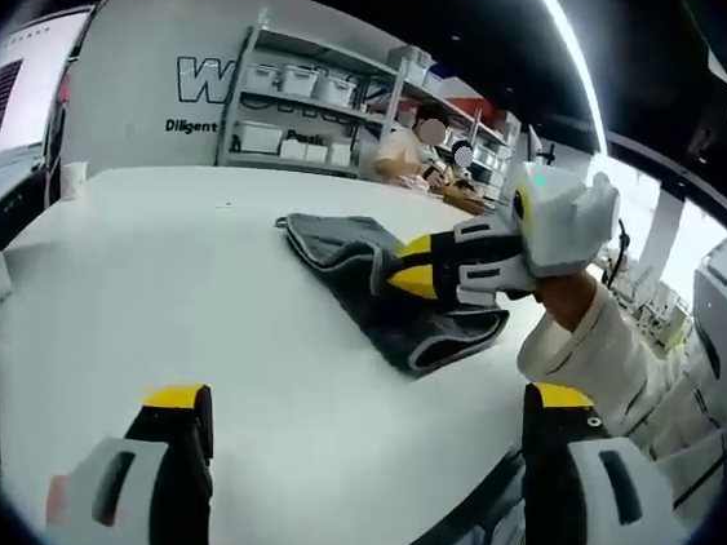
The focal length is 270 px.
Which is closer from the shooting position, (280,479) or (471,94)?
(280,479)

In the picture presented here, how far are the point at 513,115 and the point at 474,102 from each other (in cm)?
94.7

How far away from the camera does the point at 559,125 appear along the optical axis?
13.188 feet

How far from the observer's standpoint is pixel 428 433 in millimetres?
170

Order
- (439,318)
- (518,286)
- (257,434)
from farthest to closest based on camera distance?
(439,318) > (518,286) > (257,434)

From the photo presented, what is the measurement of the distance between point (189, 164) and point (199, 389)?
10.038 feet

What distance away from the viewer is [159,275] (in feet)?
0.81

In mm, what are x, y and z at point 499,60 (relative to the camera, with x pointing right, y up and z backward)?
(2038, 3194, -2807)

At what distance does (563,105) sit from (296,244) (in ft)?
17.86

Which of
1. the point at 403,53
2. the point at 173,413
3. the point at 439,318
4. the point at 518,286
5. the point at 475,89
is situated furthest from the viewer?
the point at 475,89

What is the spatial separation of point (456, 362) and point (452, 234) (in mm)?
126

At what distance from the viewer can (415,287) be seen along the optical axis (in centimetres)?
24.5

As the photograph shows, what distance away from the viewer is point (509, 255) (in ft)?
0.71

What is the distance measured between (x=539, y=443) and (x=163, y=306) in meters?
0.29

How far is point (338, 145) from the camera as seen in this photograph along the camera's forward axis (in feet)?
9.50

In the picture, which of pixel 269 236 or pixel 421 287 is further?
pixel 269 236

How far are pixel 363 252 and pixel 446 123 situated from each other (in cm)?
190.2

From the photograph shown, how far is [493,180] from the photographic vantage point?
4.60m

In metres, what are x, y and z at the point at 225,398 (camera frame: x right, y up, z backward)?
(-0.094, -0.085, -0.155)

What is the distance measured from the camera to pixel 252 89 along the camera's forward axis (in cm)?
184.1

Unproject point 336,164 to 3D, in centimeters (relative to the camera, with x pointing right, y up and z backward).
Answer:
(-30.6, 120.7, -289.6)

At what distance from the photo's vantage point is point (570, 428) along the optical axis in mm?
61

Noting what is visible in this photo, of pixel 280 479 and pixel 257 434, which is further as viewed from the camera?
pixel 257 434
